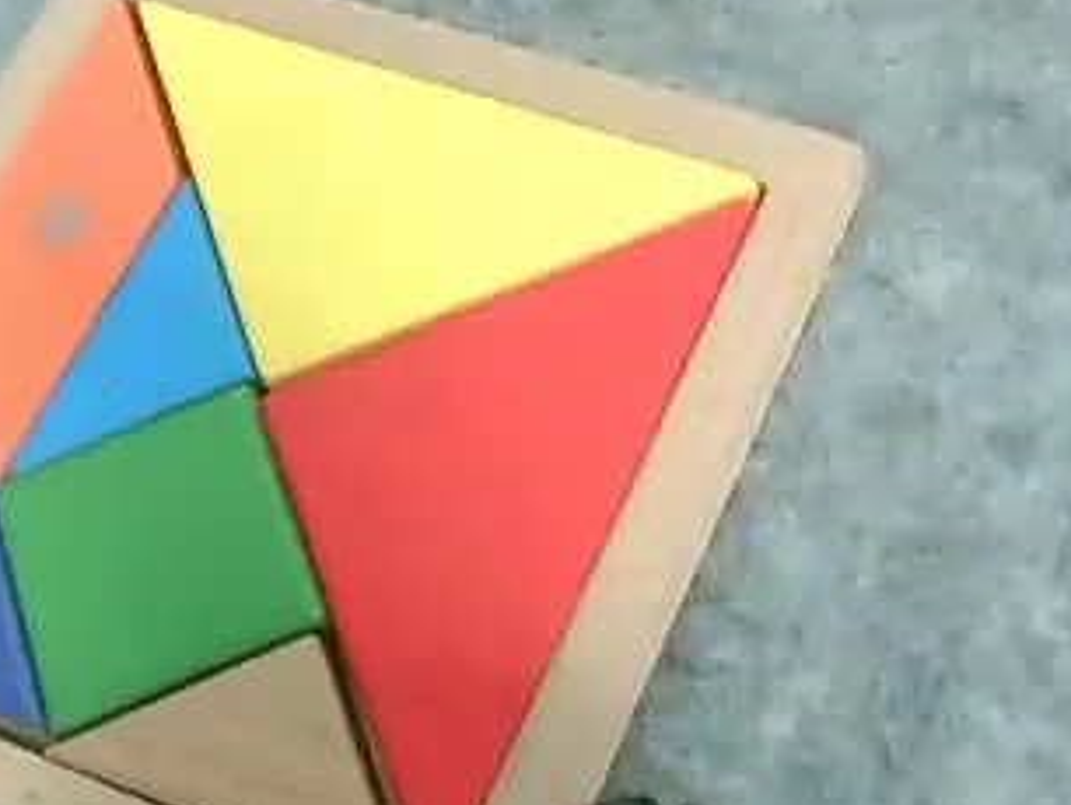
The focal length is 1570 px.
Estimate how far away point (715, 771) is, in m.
0.188
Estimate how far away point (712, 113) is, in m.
0.213
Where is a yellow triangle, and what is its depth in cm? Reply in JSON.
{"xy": [379, 197], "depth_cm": 21.1}
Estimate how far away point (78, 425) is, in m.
0.203
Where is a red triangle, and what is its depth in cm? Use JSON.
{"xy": [463, 456], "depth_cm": 19.6}
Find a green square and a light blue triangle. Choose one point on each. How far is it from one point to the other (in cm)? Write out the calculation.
Green square: pixel (152, 544), depth ~ 19.5 cm
Light blue triangle: pixel (162, 351), depth ~ 20.5 cm
Offset across the image ~ 2.5 cm
Depth offset = 20.5 - 19.5 = 1.0 cm
Distance = sqrt(offset across the image**2 + depth offset**2) = sqrt(2.5**2 + 1.0**2) = 2.7 cm
